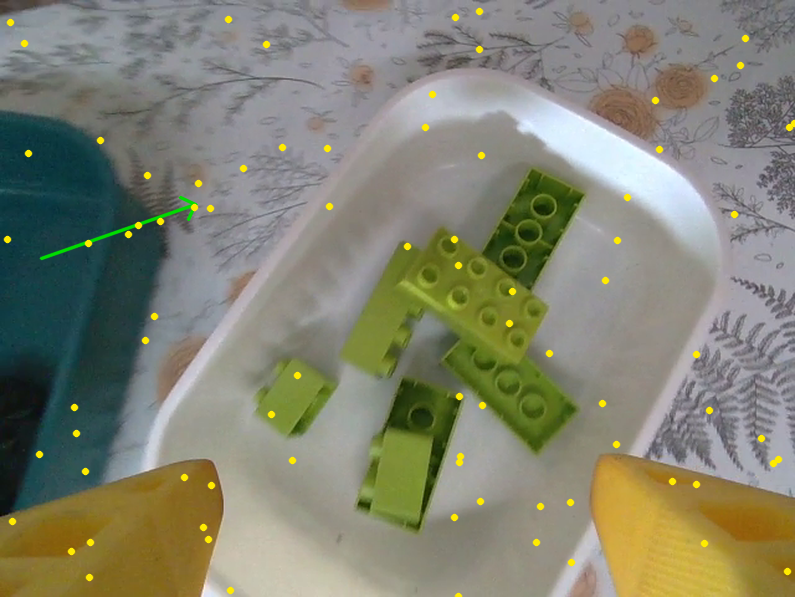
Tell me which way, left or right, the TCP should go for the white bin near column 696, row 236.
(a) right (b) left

a

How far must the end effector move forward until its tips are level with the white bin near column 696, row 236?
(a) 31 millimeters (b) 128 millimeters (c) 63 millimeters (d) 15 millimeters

b

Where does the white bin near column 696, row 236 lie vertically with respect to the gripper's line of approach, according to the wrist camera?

up: 8 millimeters

